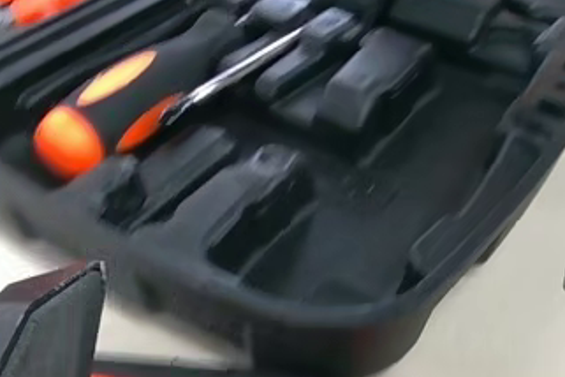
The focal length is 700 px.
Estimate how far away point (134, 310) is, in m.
0.164
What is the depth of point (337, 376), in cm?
15.2
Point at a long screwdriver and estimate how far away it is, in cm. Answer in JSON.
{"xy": [120, 106], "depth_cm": 19.3}
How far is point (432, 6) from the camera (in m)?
0.245
